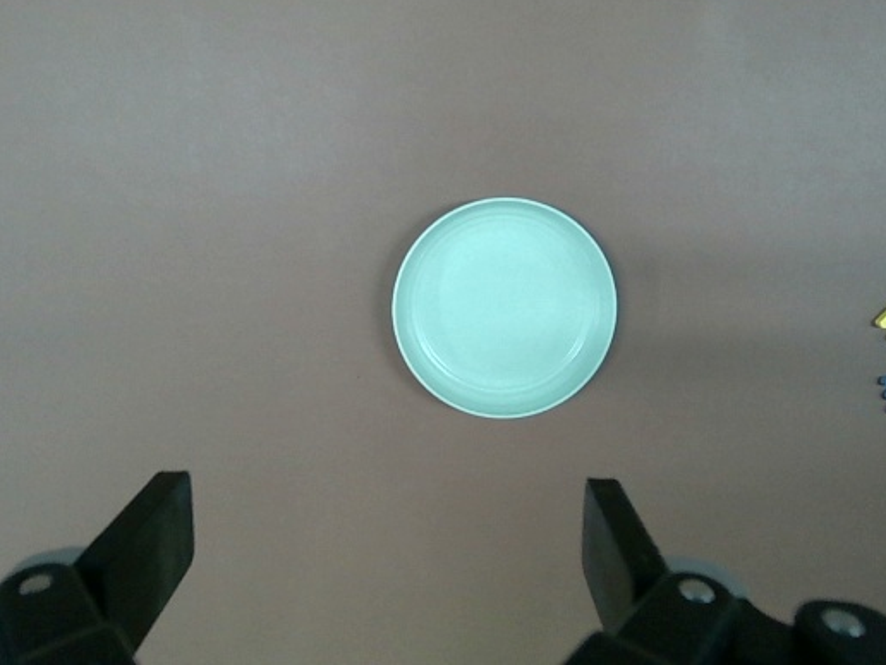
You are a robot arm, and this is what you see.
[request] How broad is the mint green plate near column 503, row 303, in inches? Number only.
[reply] 7.8
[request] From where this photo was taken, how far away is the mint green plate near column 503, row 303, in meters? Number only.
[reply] 0.612
